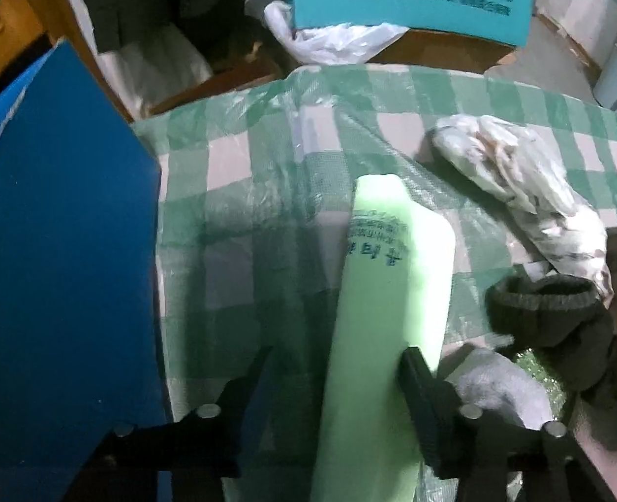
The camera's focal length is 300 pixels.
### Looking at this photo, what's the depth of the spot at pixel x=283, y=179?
I'd say 0.150 meters.

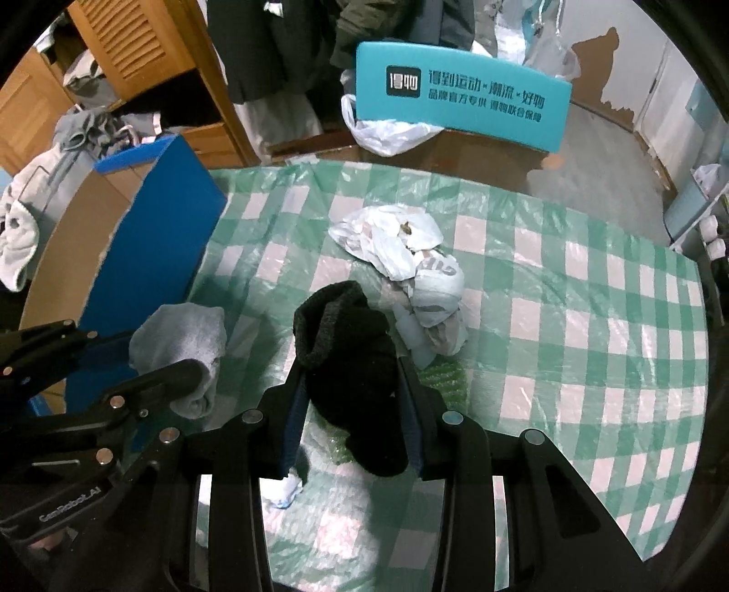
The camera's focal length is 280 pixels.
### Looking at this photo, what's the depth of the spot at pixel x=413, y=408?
I'd say 0.084 meters.

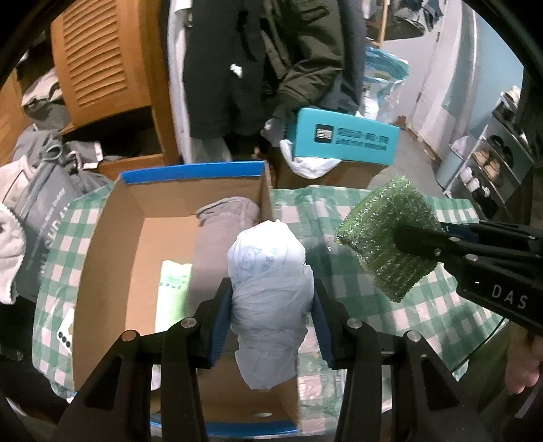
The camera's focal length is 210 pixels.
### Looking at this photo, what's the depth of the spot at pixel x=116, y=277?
I'd say 0.230 meters.

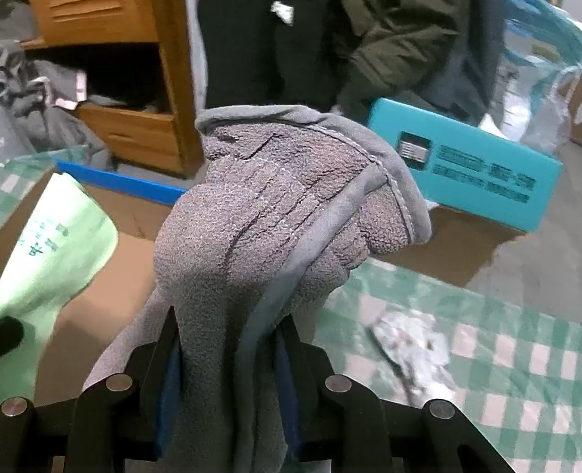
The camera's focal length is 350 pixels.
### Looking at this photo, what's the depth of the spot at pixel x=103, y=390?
I'd say 0.066 meters.

